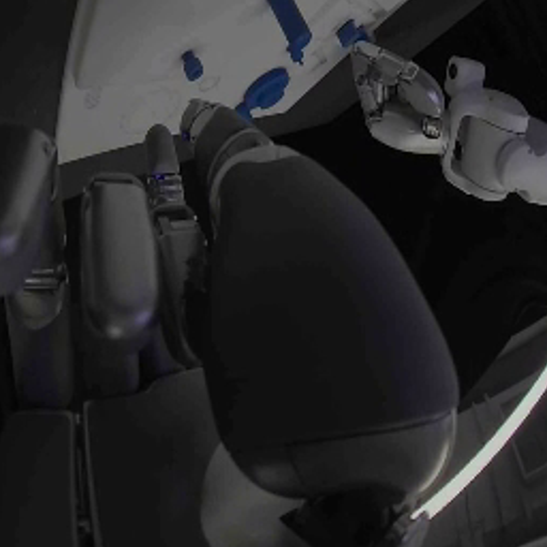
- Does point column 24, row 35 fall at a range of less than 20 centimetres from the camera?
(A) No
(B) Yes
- (B)
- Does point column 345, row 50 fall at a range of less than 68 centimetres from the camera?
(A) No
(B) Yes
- (B)
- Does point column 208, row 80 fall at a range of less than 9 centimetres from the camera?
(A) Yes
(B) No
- (B)
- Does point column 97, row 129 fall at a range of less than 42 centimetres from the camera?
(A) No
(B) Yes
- (B)
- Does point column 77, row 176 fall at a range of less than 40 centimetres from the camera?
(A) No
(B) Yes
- (B)
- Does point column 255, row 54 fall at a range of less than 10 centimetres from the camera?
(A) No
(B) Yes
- (A)
